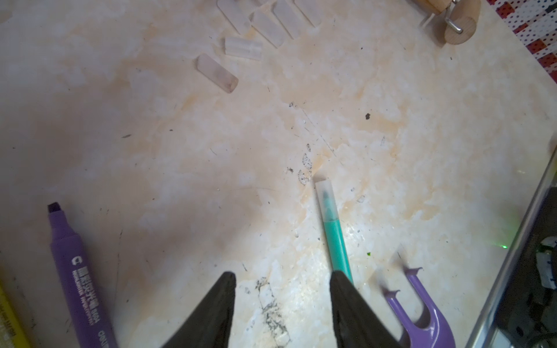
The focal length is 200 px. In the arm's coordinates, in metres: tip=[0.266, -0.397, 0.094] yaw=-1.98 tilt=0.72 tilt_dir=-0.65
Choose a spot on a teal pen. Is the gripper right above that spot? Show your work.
Teal pen: at (327, 204)
Where the gripper would land: (263, 255)
Gap right in the picture ≈ 0.059 m
Gap up in the picture ≈ 0.041 m
Picture right, in the arm's axes = (cos(yaw), sin(yaw)) = (cos(-1.98), sin(-1.98)) = (-0.398, -0.917)
Picture up, in the arm's axes = (-sin(yaw), cos(yaw)) = (0.917, -0.398)
Move = gap right × picture right + gap up × picture up = 0.059 × (-0.398, -0.917) + 0.041 × (0.917, -0.398) = (0.014, -0.070) m
Goal = tip + move = (0.266, -0.397) + (0.014, -0.070) = (0.280, -0.467) m
Distance to move = √(0.014² + (-0.070)²) = 0.071 m
Lined up (within 0.02 m)? 0.071 ≥ 0.02, so no
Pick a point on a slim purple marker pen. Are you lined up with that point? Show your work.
Slim purple marker pen: at (91, 323)
Where the gripper would land: (263, 255)
Gap right in the picture ≈ -0.117 m
Gap up in the picture ≈ -0.037 m
Picture right, in the arm's axes = (cos(yaw), sin(yaw)) = (cos(-1.98), sin(-1.98)) = (-0.398, -0.917)
Picture up, in the arm's axes = (-sin(yaw), cos(yaw)) = (0.917, -0.398)
Move = gap right × picture right + gap up × picture up = -0.117 × (-0.398, -0.917) + (-0.037) × (0.917, -0.398) = (0.013, 0.122) m
Goal = tip + move = (0.266, -0.397) + (0.013, 0.122) = (0.279, -0.275) m
Distance to move = √(0.013² + 0.122²) = 0.123 m
Lined up (within 0.02 m)? 0.123 ≥ 0.02, so no
